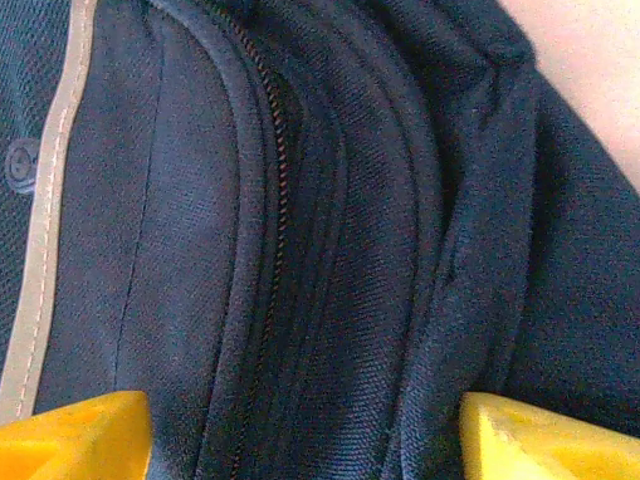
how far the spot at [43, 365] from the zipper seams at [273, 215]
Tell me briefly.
roughly 64 mm
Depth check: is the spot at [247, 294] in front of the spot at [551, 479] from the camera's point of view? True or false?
False
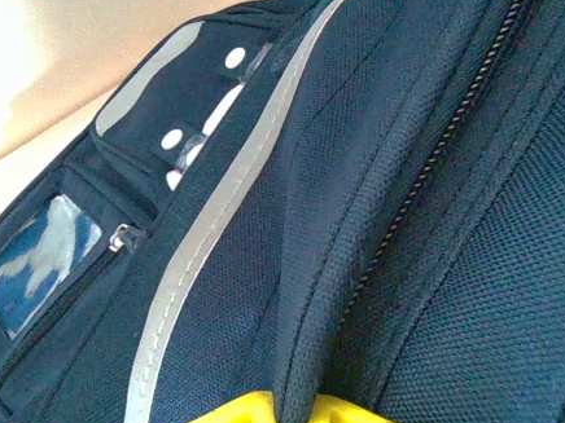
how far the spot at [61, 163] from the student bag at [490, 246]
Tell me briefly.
roughly 309 mm
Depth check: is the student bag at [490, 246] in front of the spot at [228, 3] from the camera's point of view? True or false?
True
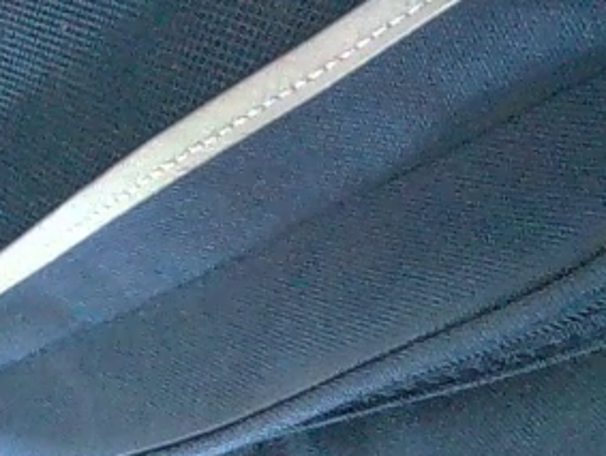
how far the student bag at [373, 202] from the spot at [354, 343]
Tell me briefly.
roughly 26 mm
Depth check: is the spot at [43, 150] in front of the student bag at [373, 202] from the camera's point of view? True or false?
False
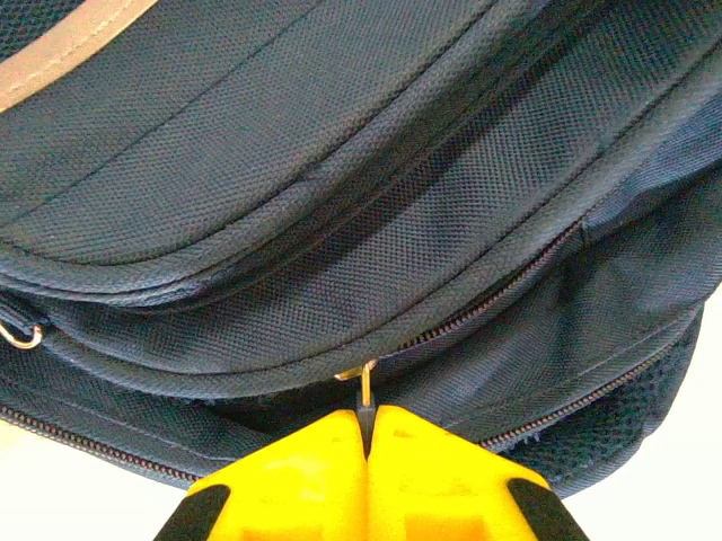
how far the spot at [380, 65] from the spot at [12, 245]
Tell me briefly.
roughly 71 mm
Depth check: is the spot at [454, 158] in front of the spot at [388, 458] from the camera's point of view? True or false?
False
